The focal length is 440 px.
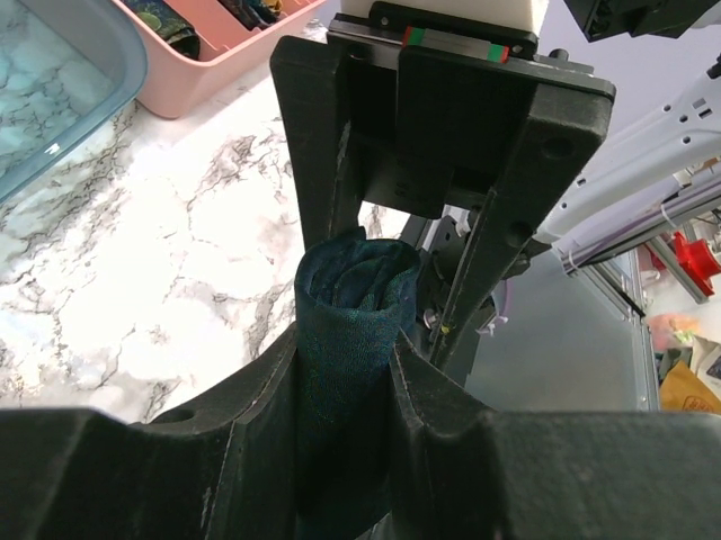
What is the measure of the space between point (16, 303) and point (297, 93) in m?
0.273

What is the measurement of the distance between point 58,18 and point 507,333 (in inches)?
23.69

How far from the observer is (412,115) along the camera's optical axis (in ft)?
0.473

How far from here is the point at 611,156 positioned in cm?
40.6

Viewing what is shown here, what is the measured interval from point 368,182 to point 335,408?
0.383 feet

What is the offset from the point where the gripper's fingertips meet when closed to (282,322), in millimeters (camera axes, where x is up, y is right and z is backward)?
(-25, -69, -260)

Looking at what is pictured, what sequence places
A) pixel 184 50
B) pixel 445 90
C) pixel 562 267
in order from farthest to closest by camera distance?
1. pixel 562 267
2. pixel 184 50
3. pixel 445 90

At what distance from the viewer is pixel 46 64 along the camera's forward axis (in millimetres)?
372

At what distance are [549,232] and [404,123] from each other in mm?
343

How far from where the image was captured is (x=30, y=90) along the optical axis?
35.4 cm

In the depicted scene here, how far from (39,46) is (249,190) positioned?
0.686 ft

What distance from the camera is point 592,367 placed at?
72.6 centimetres

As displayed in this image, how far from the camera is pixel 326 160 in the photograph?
149 millimetres

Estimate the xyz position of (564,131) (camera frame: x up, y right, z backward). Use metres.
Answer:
(0.038, 0.053, -0.115)

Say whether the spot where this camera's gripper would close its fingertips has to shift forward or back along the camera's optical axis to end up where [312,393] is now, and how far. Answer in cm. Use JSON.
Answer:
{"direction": "back", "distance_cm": 4.1}

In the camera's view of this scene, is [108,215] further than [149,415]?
Yes

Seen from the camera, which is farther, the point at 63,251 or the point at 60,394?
the point at 63,251

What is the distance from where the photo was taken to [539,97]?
0.117 metres

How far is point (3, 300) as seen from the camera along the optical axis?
28.7 cm

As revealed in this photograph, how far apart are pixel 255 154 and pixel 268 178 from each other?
3.1 centimetres

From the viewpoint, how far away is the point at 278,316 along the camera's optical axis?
0.410m

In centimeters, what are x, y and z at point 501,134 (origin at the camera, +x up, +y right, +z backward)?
(4.5, 4.4, -13.9)

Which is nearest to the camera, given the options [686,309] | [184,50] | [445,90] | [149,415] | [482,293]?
[445,90]

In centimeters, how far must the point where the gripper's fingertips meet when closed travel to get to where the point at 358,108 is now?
7.9

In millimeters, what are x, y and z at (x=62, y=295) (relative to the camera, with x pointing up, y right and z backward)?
(-14, -213, -309)

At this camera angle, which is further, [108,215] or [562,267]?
[562,267]

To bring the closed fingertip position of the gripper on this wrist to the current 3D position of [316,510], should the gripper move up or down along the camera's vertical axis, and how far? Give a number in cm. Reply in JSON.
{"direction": "down", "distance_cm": 4.2}
